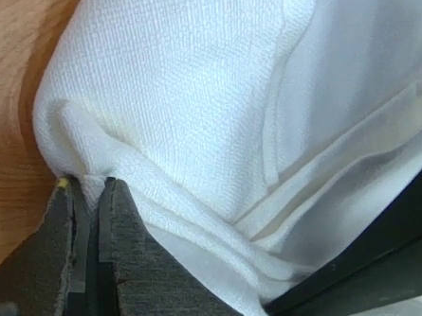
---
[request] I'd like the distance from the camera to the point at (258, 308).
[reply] Approximately 20.1cm.
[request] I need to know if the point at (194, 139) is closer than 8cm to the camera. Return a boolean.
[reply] False
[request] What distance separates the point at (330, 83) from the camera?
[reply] Approximately 21.4cm.
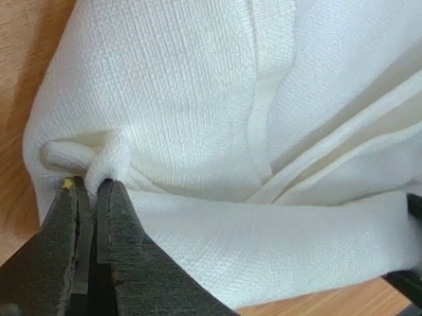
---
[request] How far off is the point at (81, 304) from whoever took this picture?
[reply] Approximately 7.9cm.
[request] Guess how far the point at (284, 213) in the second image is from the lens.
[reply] Approximately 20.5cm.
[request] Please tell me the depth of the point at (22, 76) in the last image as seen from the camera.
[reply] Approximately 13.5cm.
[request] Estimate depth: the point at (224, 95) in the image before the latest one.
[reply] Approximately 17.1cm.
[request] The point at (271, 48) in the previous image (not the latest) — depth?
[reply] Approximately 17.6cm.
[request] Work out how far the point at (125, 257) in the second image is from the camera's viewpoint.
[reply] Approximately 9.5cm.
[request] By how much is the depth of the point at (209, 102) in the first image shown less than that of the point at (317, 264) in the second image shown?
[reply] 4.3cm.
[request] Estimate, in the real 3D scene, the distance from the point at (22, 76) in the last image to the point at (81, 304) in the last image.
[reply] Approximately 7.2cm.
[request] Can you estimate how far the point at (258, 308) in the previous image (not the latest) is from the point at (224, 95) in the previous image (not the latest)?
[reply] Approximately 7.2cm.
